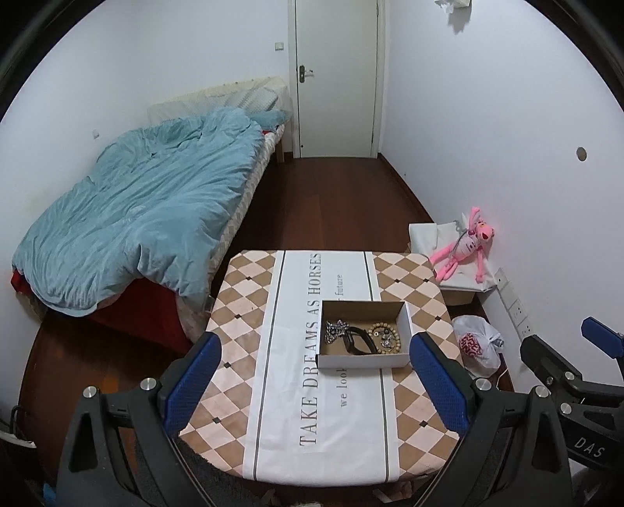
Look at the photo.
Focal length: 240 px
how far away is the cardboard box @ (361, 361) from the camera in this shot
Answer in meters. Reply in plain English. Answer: The camera sees the cardboard box @ (361, 361) at a depth of 0.40 m.
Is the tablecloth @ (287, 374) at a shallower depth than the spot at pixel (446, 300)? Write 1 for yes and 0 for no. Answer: 1
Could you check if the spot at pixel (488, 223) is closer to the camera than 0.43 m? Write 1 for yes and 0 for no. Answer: 0
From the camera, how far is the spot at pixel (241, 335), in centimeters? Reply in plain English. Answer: The spot at pixel (241, 335) lies at roughly 49 cm from the camera.
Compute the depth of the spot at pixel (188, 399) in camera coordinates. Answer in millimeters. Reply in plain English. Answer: The range from the camera to the spot at pixel (188, 399) is 73 mm.
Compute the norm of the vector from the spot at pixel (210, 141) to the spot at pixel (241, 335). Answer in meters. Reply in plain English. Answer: As the crow flies, the spot at pixel (210, 141) to the spot at pixel (241, 335) is 1.31 m.
